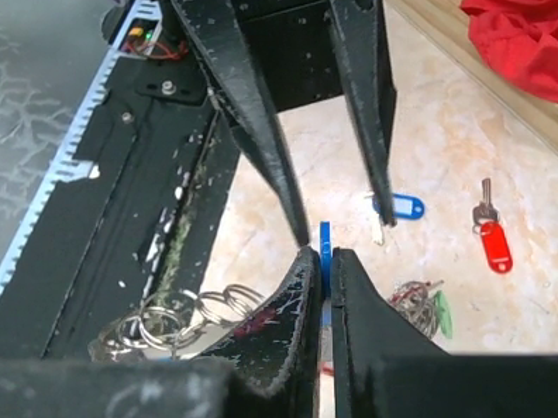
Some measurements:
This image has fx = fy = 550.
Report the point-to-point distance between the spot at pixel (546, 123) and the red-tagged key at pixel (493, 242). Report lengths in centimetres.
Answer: About 13.5cm.
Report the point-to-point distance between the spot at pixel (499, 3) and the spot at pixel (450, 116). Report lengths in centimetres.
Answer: About 13.1cm.
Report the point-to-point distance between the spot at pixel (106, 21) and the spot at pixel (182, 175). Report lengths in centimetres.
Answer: About 22.2cm.
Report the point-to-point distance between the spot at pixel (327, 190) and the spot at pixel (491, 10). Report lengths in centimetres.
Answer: About 26.1cm.
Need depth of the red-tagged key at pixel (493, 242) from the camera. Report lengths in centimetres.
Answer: About 47.4cm.
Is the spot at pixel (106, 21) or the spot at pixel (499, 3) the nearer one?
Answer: The spot at pixel (499, 3).
